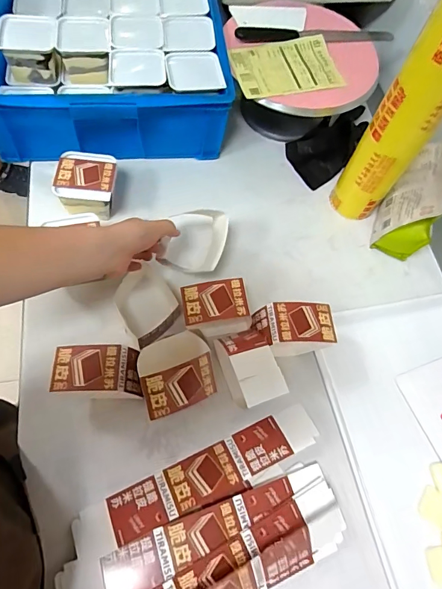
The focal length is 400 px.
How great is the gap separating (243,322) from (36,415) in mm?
331

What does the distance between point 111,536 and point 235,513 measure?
6.21 inches

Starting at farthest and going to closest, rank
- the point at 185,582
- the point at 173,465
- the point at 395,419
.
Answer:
the point at 395,419 > the point at 173,465 > the point at 185,582

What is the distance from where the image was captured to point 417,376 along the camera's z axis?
0.649 meters

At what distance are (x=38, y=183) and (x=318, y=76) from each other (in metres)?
0.538

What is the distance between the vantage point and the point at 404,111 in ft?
1.771

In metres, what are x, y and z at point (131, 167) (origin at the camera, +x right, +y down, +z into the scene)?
(-0.174, -0.246, 0.753)

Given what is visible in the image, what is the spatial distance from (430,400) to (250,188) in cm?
46.8

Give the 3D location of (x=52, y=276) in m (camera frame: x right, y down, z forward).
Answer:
(-0.185, -0.021, 0.431)

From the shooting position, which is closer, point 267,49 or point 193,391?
point 193,391

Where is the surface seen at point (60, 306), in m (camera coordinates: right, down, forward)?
(-0.253, 0.019, 0.621)

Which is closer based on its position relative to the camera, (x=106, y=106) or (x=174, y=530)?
(x=174, y=530)

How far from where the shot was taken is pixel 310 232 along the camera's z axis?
74.6 centimetres

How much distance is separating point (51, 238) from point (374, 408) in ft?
1.683

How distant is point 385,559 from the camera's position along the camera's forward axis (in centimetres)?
55.3

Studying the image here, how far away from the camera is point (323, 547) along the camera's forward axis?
0.550 m

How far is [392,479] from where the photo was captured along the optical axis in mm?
588

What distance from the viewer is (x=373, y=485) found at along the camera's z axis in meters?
0.585

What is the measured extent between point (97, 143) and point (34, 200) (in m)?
0.155

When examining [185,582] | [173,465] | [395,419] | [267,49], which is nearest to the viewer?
[185,582]

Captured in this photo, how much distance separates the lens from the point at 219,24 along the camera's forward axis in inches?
28.29

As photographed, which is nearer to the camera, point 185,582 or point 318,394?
point 185,582

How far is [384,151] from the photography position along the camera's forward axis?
0.606 m
